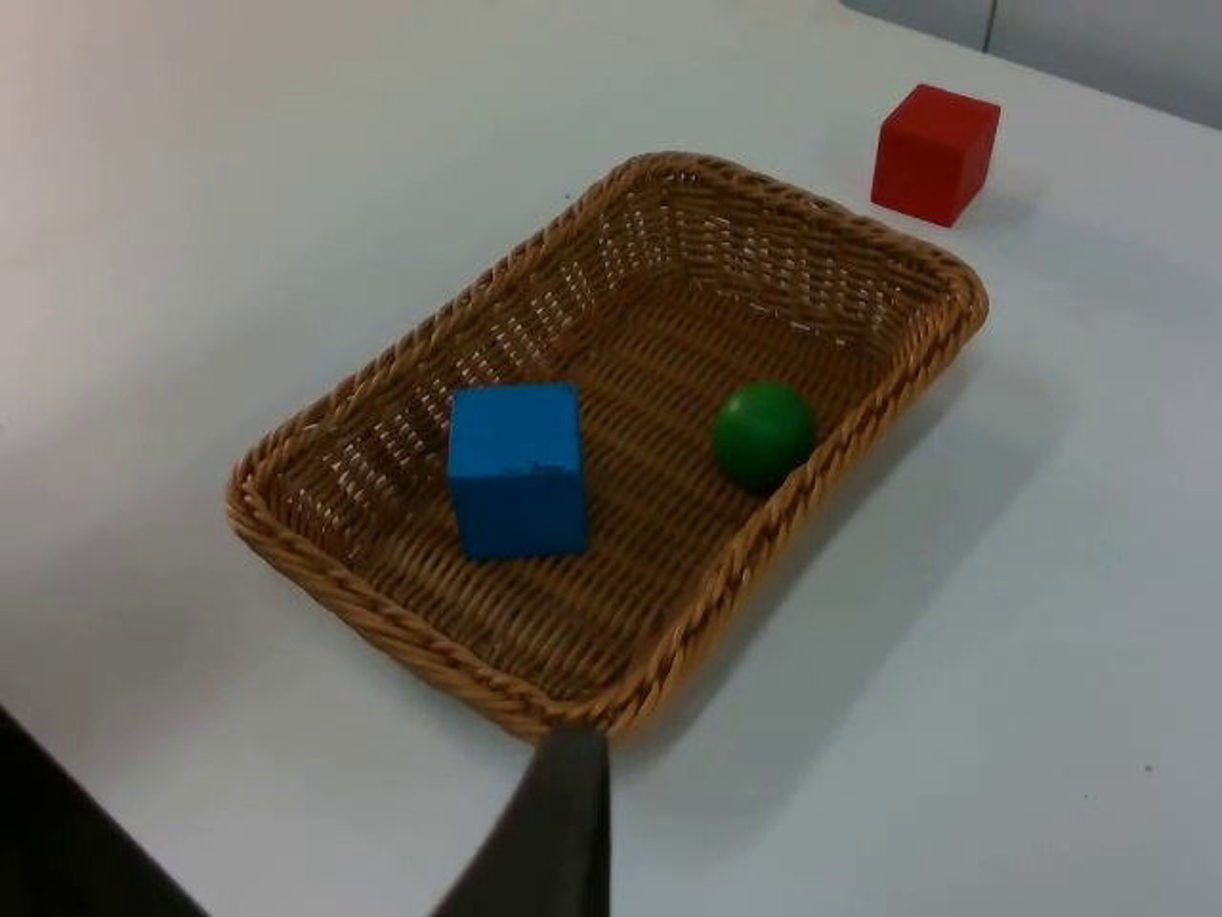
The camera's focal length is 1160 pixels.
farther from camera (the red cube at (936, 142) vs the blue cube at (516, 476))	The red cube
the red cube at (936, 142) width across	6cm
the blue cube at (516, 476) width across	5cm
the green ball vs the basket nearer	The green ball
